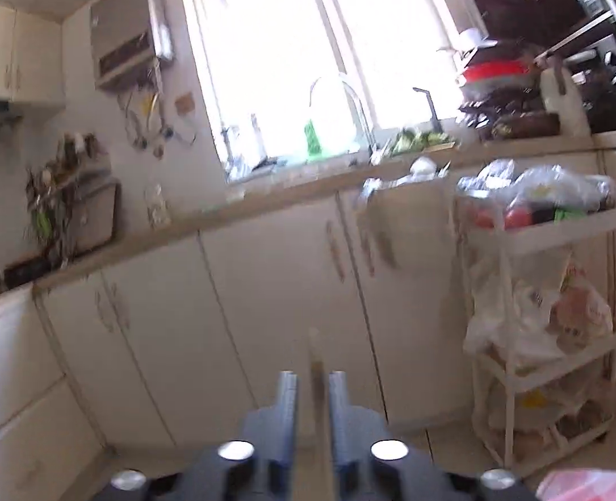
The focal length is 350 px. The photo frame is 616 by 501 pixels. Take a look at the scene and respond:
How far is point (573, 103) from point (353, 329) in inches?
37.77

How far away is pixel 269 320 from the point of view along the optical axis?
908mm

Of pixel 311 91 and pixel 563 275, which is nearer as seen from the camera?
pixel 563 275

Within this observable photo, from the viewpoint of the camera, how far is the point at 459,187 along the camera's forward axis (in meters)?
0.64

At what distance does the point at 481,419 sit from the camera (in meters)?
0.73

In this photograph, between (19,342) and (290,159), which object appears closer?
(19,342)

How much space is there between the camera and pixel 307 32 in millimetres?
1357

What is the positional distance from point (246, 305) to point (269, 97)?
3.125 feet

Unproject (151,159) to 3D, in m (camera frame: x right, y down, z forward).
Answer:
(-0.693, -0.422, 1.421)

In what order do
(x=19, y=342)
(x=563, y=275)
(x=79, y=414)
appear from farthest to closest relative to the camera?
(x=79, y=414), (x=19, y=342), (x=563, y=275)

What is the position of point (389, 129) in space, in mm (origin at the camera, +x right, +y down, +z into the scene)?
(329, -503, 1356)

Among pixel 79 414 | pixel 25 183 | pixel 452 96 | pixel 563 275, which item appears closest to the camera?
pixel 563 275

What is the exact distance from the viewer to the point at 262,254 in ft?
2.88

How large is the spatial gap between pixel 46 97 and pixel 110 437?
1.65m

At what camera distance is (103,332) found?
99.9 centimetres

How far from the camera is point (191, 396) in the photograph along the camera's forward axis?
99.3 cm

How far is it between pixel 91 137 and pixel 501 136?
65.91 inches

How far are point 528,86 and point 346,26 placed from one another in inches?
32.87

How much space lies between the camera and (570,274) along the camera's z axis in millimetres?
660

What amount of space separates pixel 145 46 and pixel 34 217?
1.00m

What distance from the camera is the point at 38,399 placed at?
875mm

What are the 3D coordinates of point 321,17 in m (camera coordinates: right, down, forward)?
(0.052, -1.065, 1.334)
